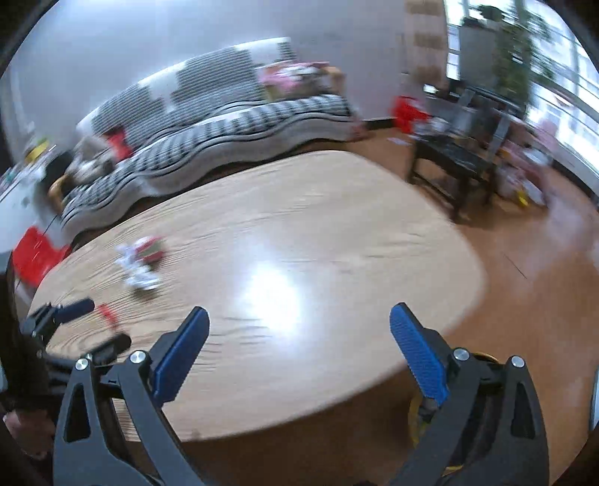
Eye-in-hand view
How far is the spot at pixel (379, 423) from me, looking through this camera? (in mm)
Approx. 451 mm
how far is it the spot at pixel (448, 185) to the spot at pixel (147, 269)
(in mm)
Approx. 1470 mm
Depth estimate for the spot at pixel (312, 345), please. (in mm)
Approx. 230 mm
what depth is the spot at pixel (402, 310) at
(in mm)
Approx. 100 mm
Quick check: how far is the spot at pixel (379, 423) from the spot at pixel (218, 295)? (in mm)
Approx. 546 mm
